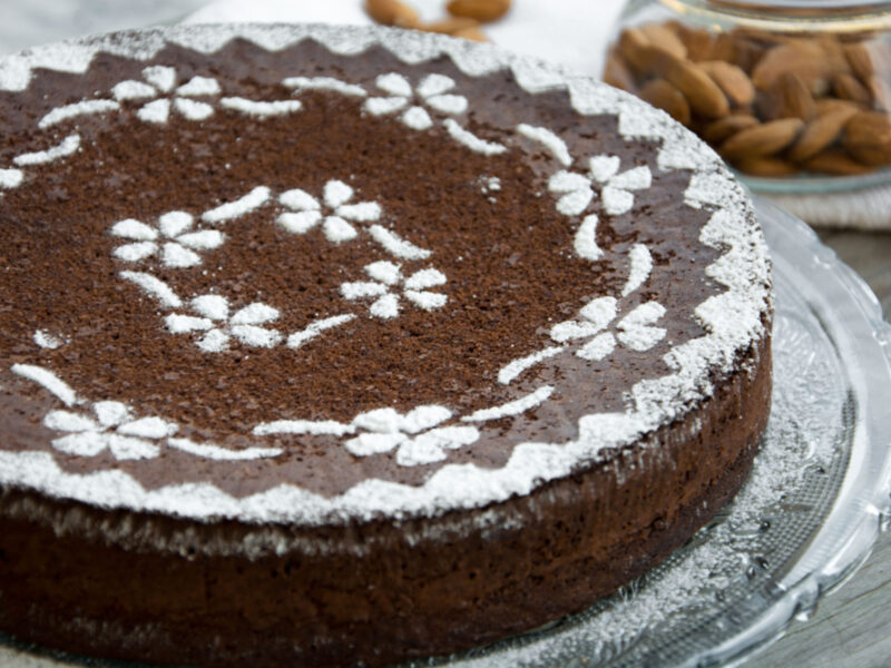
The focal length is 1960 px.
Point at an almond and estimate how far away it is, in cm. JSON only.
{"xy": [801, 64], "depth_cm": 47.6}
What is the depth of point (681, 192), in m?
0.409
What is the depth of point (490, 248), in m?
0.394
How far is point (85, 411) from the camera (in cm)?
34.7
